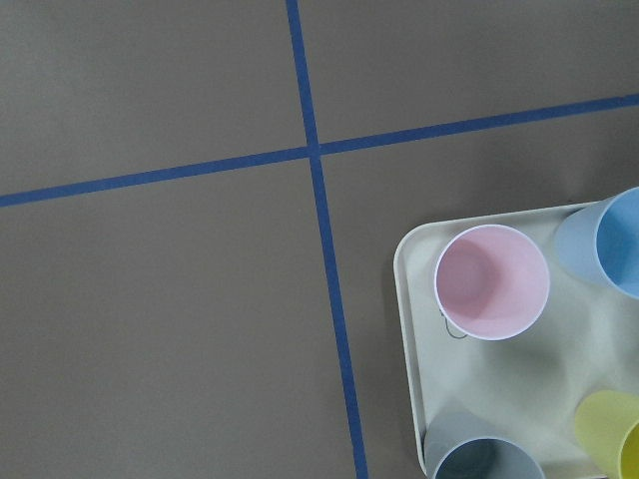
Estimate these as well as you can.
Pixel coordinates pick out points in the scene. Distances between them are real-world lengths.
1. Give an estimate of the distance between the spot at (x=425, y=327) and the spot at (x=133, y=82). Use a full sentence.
The distance separating the spot at (x=425, y=327) and the spot at (x=133, y=82) is roughly 0.336m.
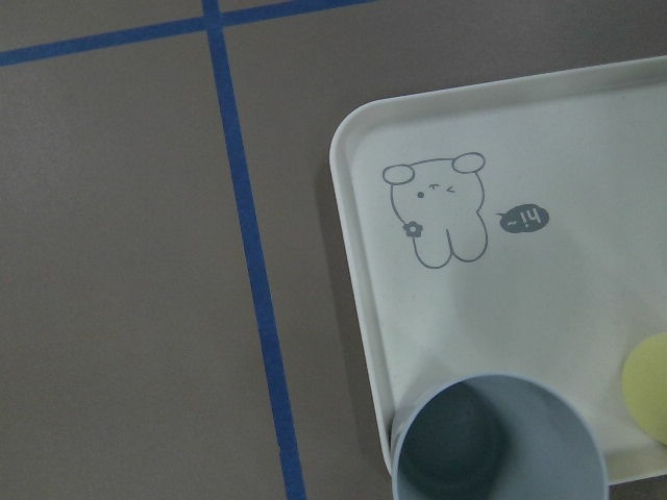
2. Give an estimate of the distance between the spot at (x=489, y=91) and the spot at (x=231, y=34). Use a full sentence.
The distance separating the spot at (x=489, y=91) and the spot at (x=231, y=34) is roughly 0.158m.
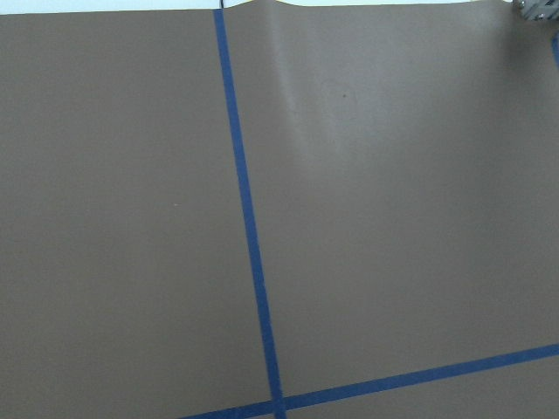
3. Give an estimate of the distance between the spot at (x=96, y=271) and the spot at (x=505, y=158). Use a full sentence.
The distance separating the spot at (x=96, y=271) and the spot at (x=505, y=158) is roughly 0.421m.
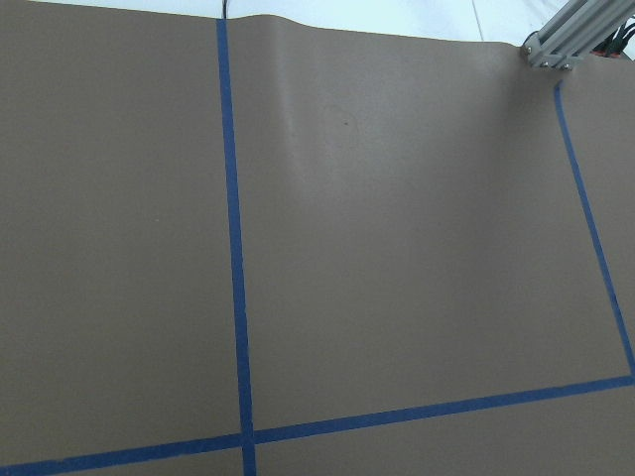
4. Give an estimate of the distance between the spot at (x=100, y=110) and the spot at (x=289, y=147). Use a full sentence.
The distance separating the spot at (x=100, y=110) and the spot at (x=289, y=147) is roughly 0.171m.
